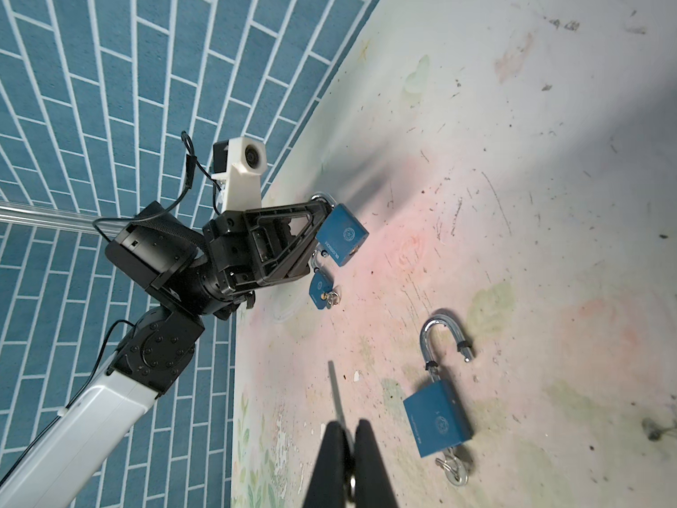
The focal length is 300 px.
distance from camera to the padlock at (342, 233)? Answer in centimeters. ~23.6 centimeters.
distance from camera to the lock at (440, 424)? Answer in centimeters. ~21.1 centimeters.
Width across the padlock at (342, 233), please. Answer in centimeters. ~3.3 centimeters.
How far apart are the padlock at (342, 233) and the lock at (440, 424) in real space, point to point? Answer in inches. ~5.8 inches.
